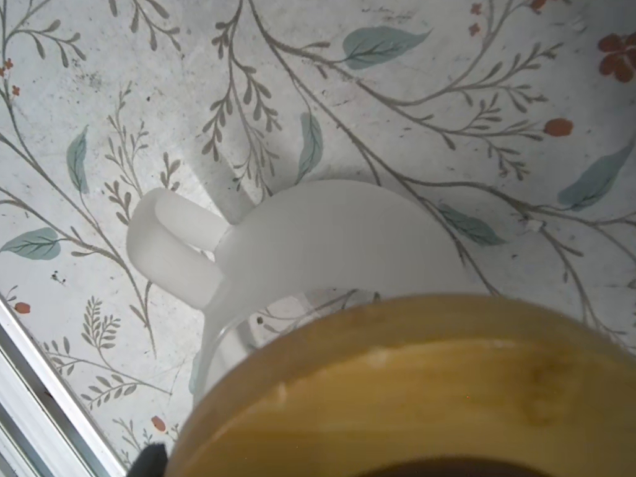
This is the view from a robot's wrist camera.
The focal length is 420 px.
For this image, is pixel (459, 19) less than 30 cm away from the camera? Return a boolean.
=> True
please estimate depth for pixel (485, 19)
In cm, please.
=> 16.6 cm.
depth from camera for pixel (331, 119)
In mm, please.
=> 172 mm.
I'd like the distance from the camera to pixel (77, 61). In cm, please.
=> 16.6 cm.
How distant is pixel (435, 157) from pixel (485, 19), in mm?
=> 49 mm.
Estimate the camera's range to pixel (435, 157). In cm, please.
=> 17.5 cm.
